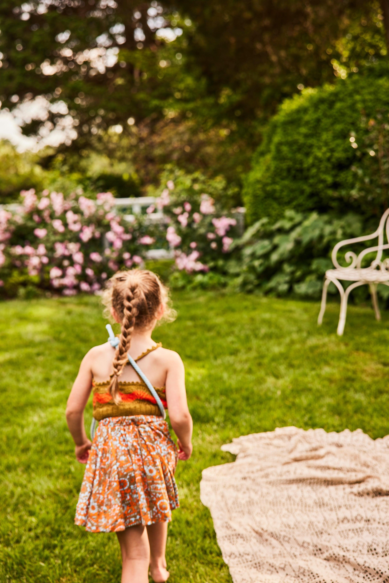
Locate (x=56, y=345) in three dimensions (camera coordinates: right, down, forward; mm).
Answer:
(-1321, 519, 4613)

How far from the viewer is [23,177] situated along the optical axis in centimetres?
1434

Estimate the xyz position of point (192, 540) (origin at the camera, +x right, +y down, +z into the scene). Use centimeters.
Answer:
(-1, 104, 201)

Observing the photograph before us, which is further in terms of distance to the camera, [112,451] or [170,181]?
[170,181]

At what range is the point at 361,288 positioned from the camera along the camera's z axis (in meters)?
5.40

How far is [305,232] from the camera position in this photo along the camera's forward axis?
231 inches

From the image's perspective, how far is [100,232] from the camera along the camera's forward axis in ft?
22.9

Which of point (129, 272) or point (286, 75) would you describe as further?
point (286, 75)

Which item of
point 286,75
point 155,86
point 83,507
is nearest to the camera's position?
point 83,507

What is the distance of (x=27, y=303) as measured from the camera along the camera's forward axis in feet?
21.1

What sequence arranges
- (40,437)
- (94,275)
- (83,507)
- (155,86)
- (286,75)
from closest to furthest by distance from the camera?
1. (83,507)
2. (40,437)
3. (94,275)
4. (286,75)
5. (155,86)

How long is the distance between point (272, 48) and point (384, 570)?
8428mm

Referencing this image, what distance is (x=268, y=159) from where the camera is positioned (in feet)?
22.2

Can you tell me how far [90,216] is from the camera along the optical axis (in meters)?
6.91

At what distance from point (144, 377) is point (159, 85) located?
1376cm

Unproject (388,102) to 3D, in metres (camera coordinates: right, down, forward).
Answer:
(2.28, -2.23, 5.66)

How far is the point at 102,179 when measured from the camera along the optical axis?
496 inches

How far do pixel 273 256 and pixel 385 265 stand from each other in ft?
5.74

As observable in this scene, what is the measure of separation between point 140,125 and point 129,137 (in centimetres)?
131

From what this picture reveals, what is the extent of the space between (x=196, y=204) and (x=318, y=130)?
1950mm

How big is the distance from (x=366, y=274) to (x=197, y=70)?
671 cm

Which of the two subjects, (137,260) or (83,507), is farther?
(137,260)

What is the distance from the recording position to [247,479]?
2.35m
